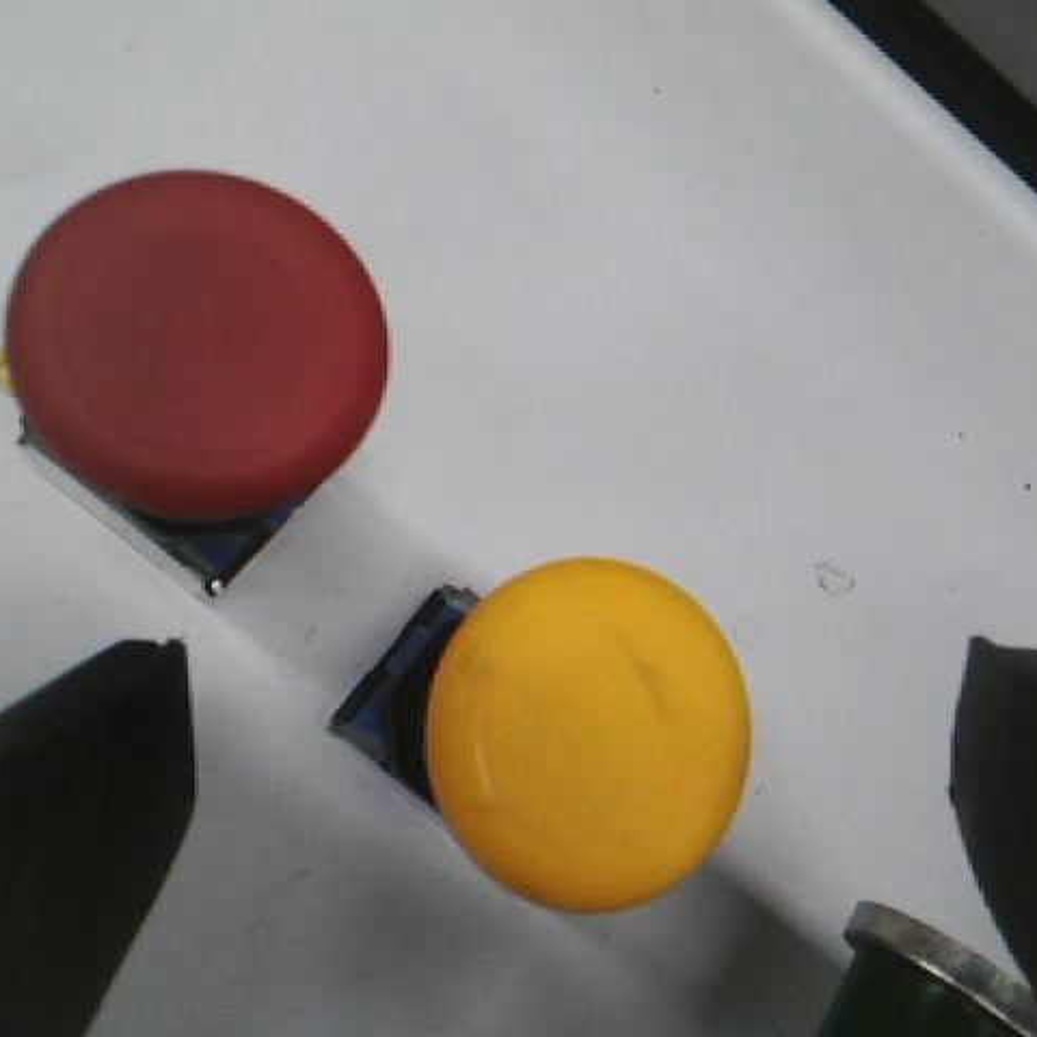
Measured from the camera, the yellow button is 0.120 meters away.
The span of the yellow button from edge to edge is 0.038 meters.
